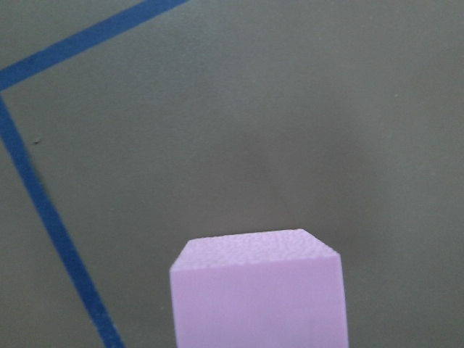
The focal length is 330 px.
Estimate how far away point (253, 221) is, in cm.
18.2
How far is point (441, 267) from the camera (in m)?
0.184
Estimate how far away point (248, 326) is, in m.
0.118
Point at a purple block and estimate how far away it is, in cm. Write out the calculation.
Pixel: (263, 289)
Endpoints: (171, 288), (343, 288)
Size in the image = 343 - 171 = 172 px
Real size: about 6.1 cm
Depth = focal length * real size / size in the image = 330 * 6.1 / 172 = 11.7 cm
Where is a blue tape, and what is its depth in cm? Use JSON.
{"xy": [134, 16], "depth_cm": 18.1}
